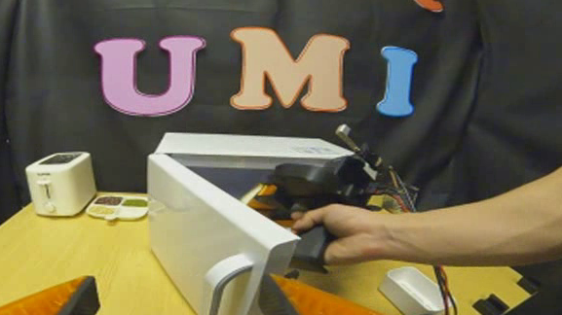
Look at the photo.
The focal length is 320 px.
How far does the white microwave seen at (241,150) lie from the point of view of this shot?
Answer:
approx. 585 mm
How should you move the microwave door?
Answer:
Gently, by its handle
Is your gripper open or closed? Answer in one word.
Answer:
Open
Relative to the camera, is the wooden table seen at (65,266) nearer than the small white toaster seen at (60,182)? Write 1 for yes and 0 for no.
Answer:
1
Could you estimate how far the spot at (79,192) is from the camera?
Answer:
approx. 623 mm
How far does the spot at (381,276) lie from the point of view of this shot?
Answer:
approx. 567 mm
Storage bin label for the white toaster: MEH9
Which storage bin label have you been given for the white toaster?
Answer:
The storage bin label for the white toaster is MEH9.
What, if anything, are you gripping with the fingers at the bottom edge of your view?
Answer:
Nothing
